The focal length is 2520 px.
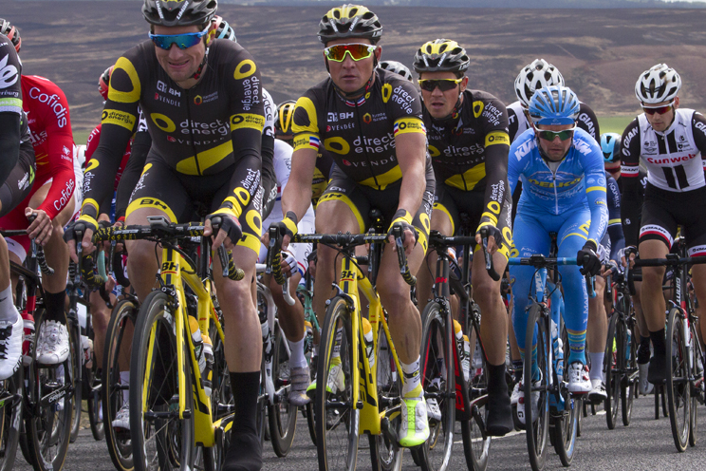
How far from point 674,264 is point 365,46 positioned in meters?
5.30

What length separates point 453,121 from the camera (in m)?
16.8

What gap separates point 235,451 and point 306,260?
870 cm

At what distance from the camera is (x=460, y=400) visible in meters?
15.1

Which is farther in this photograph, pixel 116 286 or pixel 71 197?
pixel 116 286

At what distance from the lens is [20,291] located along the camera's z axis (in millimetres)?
14500

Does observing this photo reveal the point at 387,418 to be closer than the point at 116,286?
Yes

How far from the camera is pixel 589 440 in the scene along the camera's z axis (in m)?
19.6

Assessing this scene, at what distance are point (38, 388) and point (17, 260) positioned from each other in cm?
81

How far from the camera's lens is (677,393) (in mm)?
18437

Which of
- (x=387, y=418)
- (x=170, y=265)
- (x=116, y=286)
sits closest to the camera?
(x=170, y=265)

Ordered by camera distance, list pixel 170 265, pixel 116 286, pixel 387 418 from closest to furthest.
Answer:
1. pixel 170 265
2. pixel 387 418
3. pixel 116 286

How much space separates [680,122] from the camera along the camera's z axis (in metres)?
20.4

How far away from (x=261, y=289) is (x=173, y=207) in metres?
3.68

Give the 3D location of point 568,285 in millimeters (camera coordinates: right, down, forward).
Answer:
(1457, 337, 16986)

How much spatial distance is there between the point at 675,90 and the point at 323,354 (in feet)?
28.6

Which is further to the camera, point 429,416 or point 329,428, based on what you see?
point 429,416

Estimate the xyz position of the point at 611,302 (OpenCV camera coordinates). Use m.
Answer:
(2.63, 0.68, 25.54)

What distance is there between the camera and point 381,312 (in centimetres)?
1357

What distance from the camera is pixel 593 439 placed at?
1975cm

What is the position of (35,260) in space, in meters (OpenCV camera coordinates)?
(-1.85, 0.15, 14.76)

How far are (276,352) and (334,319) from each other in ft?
14.9

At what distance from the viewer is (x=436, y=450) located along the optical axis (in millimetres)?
14726
